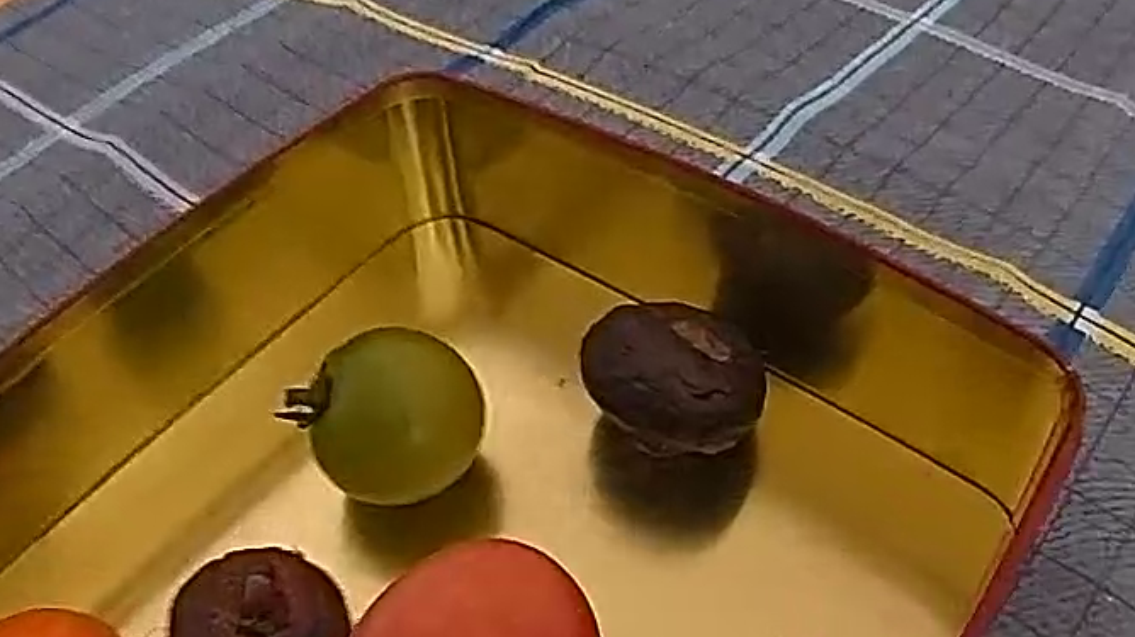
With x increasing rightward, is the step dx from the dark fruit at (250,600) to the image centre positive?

Yes.

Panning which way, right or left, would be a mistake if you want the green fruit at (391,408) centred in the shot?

Right.

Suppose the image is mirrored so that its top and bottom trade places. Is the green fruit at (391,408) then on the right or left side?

Left.

